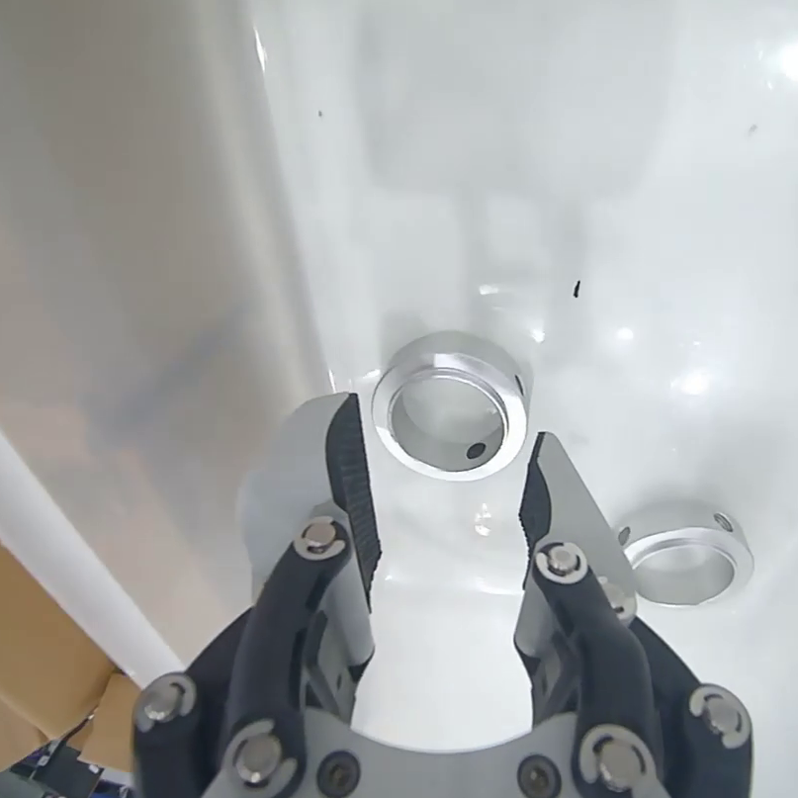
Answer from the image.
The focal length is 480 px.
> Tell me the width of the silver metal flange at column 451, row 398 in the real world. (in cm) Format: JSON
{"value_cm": 4.8}
